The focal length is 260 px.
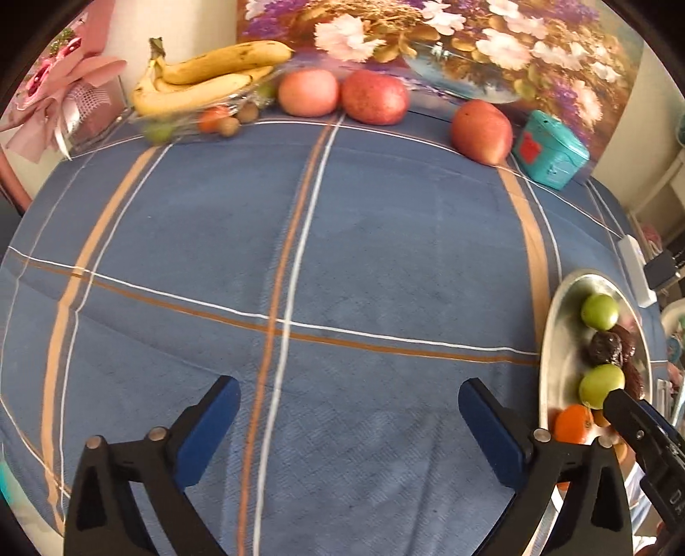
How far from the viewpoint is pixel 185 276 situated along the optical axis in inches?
6.30

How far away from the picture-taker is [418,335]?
159mm

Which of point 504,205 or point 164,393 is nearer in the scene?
point 164,393

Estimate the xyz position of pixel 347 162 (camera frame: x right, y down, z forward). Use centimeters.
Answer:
(0.1, -12.2, 21.0)

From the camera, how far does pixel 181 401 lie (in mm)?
129

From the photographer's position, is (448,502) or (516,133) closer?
(448,502)

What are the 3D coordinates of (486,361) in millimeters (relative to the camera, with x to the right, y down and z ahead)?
(93, 41, 155)

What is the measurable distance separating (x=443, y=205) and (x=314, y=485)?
0.222 m

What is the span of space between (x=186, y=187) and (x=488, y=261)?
26.7 centimetres

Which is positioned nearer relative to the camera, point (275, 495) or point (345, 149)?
point (275, 495)

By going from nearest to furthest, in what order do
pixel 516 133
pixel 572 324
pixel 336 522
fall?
pixel 336 522
pixel 572 324
pixel 516 133

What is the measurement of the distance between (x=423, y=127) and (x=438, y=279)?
0.213m

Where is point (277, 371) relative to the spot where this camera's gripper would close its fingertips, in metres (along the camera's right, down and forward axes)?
(-0.040, 0.006, 0.013)

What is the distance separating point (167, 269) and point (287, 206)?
4.09 inches

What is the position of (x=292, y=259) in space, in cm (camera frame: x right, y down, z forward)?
(-3.6, -2.7, 17.2)

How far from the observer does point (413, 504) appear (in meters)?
0.117

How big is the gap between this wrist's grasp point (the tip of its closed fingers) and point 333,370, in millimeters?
19

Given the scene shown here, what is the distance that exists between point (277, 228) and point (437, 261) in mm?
118

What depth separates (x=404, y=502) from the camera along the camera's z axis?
0.387 ft

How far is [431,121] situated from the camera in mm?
268

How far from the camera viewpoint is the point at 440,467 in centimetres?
12.8

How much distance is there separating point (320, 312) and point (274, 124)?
22.1 cm

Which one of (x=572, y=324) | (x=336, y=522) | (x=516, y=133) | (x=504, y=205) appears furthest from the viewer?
(x=516, y=133)

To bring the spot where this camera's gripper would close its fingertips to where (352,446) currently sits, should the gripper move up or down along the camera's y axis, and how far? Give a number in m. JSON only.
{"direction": "down", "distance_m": 0.047}

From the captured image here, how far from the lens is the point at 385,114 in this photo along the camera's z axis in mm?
226

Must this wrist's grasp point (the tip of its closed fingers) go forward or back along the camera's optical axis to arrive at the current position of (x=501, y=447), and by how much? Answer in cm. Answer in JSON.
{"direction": "back", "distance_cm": 6.5}

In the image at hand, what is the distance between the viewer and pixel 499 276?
0.178 meters
